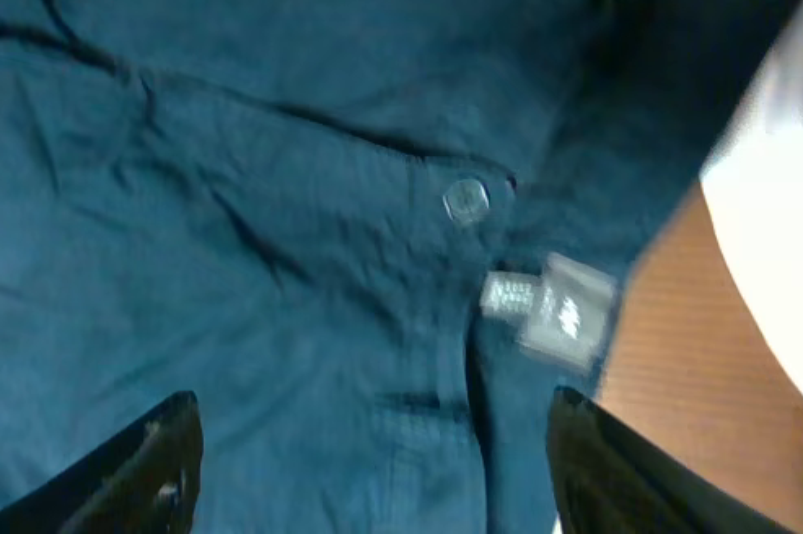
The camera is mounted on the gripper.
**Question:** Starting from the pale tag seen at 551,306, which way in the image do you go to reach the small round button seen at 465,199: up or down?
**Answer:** up

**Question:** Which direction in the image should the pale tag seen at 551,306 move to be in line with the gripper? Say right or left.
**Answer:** left

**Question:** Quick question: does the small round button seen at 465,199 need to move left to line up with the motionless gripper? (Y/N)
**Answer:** Y.

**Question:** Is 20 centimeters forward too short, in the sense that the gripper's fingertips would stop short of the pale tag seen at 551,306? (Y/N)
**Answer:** N.

